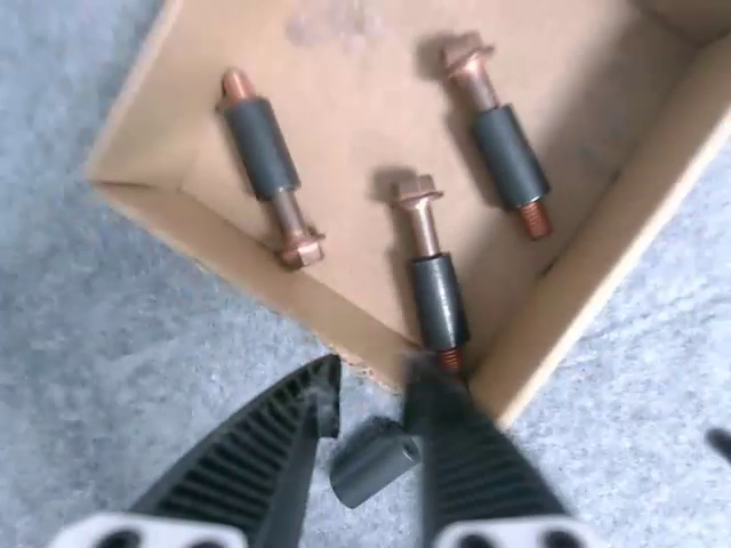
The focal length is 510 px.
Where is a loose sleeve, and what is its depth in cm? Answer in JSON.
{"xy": [371, 462], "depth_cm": 20.2}
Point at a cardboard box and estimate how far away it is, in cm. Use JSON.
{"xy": [275, 280], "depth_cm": 17.8}
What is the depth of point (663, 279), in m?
0.20
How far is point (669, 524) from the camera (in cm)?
20.9
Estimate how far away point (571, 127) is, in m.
0.19
